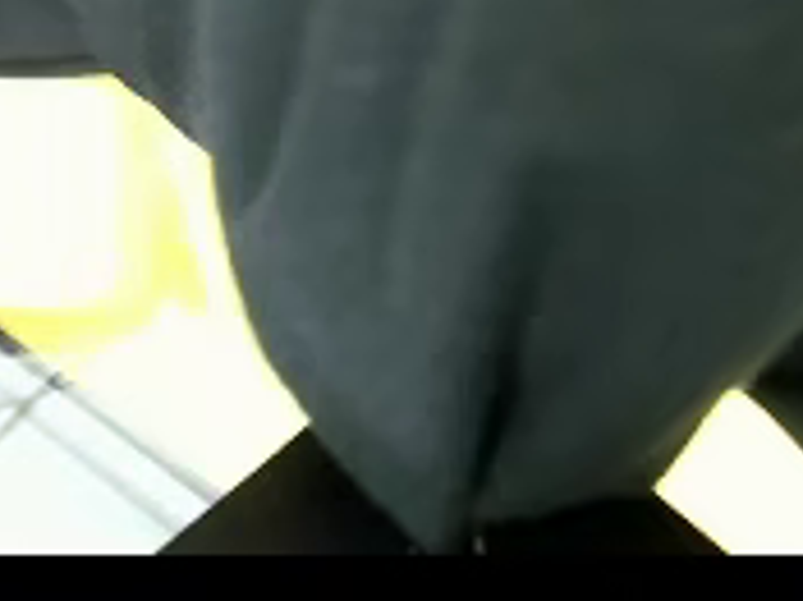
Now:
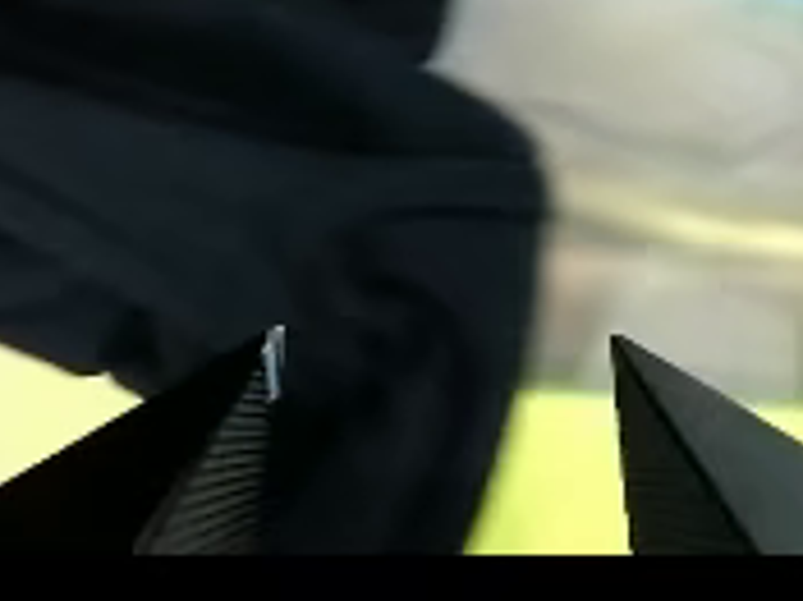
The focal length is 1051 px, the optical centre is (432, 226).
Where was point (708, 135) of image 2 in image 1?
out of view
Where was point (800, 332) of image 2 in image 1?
out of view
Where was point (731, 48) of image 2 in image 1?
out of view
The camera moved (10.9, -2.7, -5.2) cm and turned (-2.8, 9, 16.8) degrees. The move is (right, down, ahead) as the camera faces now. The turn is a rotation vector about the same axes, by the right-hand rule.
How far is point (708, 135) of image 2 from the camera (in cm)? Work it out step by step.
Match in image 1: out of view, so can't triangulate
Depth by eye ≈ 23.2 cm
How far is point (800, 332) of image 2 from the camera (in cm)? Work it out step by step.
Match in image 1: out of view, so can't triangulate
Depth by eye ≈ 23.4 cm
